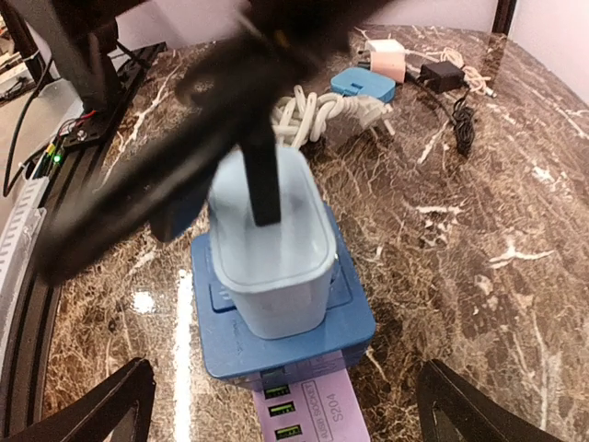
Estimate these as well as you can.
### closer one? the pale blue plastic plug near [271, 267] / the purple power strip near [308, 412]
The pale blue plastic plug

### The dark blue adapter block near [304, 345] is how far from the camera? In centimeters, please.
Around 9.6 centimeters

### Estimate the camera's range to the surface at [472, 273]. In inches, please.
Around 7.8 inches

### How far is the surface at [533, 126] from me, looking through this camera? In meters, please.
Around 0.288 meters

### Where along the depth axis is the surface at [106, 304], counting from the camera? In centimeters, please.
Around 20.8 centimeters

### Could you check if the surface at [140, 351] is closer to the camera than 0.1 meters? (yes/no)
No

